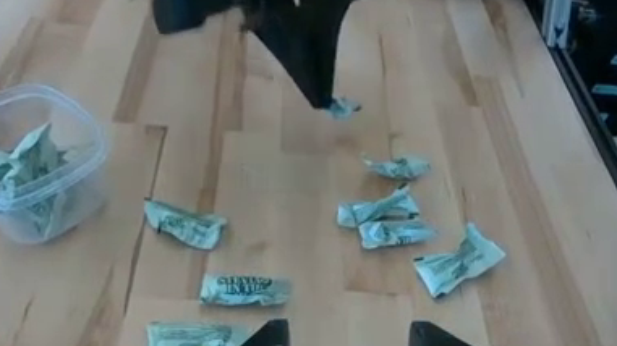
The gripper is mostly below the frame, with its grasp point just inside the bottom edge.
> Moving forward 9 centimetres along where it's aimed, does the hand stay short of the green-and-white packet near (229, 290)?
Yes
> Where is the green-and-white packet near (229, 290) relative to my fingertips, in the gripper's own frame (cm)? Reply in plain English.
In the end effector's own frame, reaching the green-and-white packet near (229, 290) takes a move of 5.5 centimetres left, 7.2 centimetres down and 18.8 centimetres forward.
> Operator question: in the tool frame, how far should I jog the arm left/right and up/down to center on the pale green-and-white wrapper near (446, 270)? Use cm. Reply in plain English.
The gripper should go 8.2 centimetres right and 7.3 centimetres down.
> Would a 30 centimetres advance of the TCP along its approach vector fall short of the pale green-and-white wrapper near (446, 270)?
No
